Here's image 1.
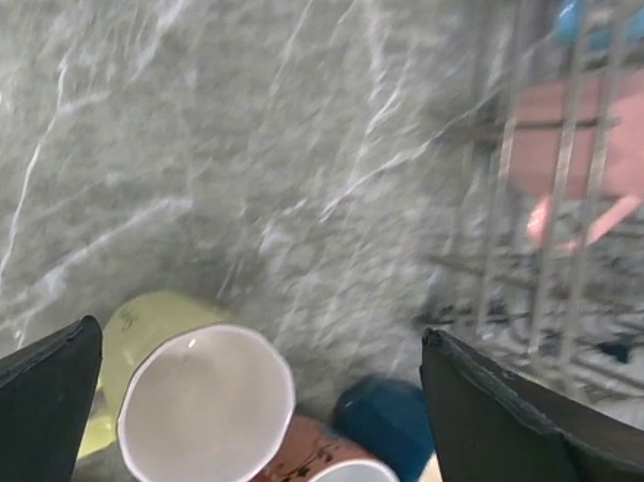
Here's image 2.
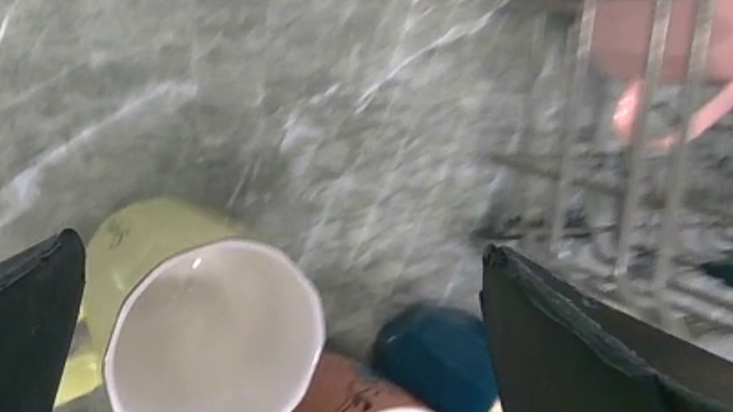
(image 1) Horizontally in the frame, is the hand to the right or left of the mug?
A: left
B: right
B
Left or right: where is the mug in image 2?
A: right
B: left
B
